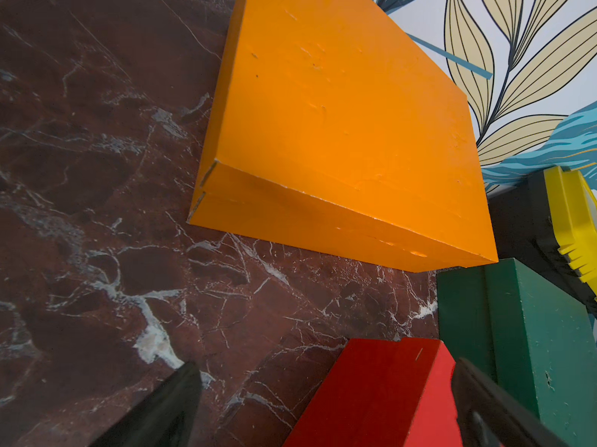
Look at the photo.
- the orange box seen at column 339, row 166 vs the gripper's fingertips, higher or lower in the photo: Higher
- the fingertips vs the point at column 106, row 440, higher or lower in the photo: Higher
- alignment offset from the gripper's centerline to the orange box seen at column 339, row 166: Right 0.4 inches / up 1.6 inches
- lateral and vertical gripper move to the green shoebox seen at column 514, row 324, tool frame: Right 9.2 inches / down 6.2 inches
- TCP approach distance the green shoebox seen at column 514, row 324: 6.7 inches
